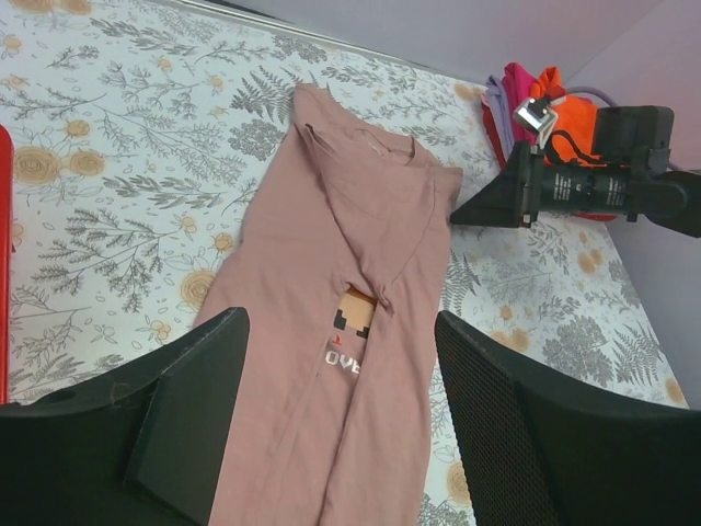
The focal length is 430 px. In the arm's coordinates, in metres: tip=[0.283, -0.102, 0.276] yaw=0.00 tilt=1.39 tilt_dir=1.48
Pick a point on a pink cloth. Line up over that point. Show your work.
Pink cloth: at (348, 210)
Going straight down, the gripper lands at: (195, 420)
Offset right in the picture ≈ 0.136 m
Offset up in the picture ≈ 0.248 m
Picture right, in the arm's axes = (cos(yaw), sin(yaw)) = (cos(0.00), sin(0.00)) = (1.000, 0.000)
Picture up, in the arm's axes = (-sin(yaw), cos(yaw)) = (0.000, 1.000)
Move = offset right * picture right + offset up * picture up = 0.136 * (1.000, 0.000) + 0.248 * (0.000, 1.000) = (0.136, 0.248) m
New position = tip + move = (0.283, -0.102) + (0.136, 0.248) = (0.419, 0.146) m
Distance to move = sqrt(0.136^2 + 0.248^2) = 0.283 m
Already lined up (within 0.02 m)? 0.283 >= 0.02, so no
